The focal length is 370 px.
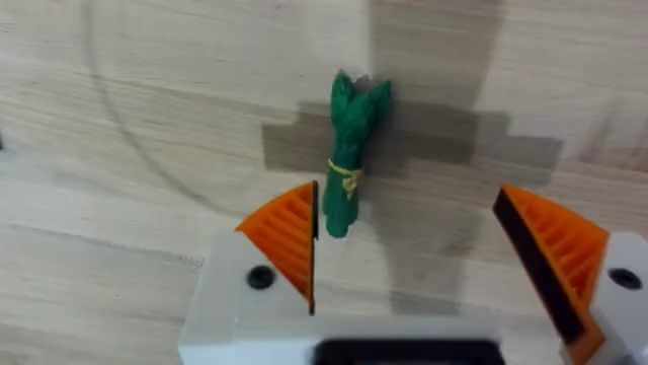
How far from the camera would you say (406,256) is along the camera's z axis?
28.3cm

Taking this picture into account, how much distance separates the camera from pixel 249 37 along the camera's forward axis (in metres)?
0.216

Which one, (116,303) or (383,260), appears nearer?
(383,260)

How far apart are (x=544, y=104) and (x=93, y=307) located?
40.6 cm

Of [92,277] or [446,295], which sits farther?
[92,277]

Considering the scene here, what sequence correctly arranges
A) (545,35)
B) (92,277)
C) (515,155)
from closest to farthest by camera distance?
(545,35)
(515,155)
(92,277)

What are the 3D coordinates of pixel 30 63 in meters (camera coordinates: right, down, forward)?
(-0.186, -0.079, 0.236)

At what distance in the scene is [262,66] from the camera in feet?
0.732

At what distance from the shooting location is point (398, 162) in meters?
0.245

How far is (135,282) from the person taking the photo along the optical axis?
1.072ft

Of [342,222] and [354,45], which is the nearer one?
[354,45]

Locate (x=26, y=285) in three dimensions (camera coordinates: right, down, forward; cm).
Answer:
(-27.4, 9.2, 34.3)

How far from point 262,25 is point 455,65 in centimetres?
11.3

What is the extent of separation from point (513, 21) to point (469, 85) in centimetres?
3.9

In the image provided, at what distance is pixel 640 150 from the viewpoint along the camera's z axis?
22.6 centimetres

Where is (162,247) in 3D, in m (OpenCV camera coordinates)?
(-0.130, 0.050, 0.302)

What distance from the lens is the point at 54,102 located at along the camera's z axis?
248mm

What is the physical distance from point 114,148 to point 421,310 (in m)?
0.269

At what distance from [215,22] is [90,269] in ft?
0.801

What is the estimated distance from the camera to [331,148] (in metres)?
0.244

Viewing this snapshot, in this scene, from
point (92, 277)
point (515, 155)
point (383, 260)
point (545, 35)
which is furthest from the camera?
point (92, 277)

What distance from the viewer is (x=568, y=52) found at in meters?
0.204
